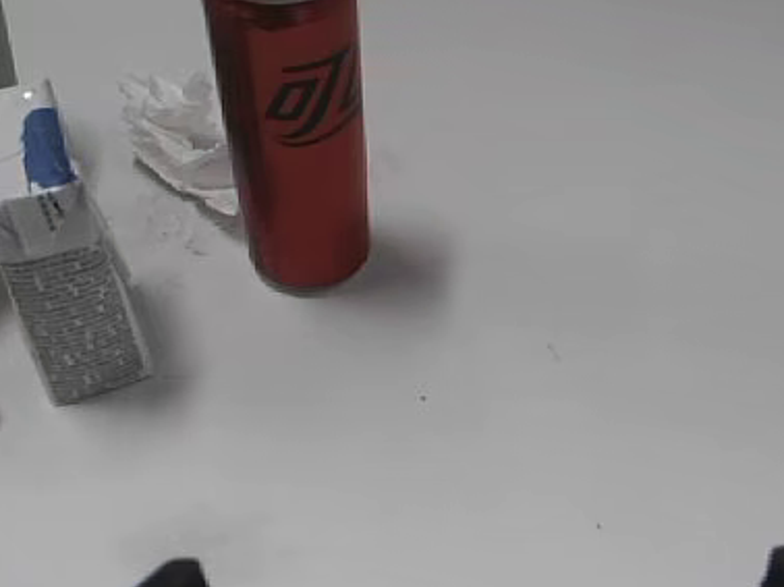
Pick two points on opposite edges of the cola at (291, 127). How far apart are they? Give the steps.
Physical span ≈ 5.6 cm
Edges: (228, 131), (364, 124)
Apparent span = √((364 - 228)² + (131 - 124)²) = 136 px
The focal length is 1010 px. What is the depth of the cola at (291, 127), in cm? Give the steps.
Distance = focal length · physical span / apparent span = 1010 · 5.6 / 136 = 41.6 cm
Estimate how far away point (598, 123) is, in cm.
55.8
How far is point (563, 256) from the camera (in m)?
0.49
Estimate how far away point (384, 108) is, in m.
0.56
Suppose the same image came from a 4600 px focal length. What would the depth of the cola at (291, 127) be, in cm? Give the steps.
Distance = focal length · physical span / apparent span = 4600 · 5.6 / 136 = 189.4 cm
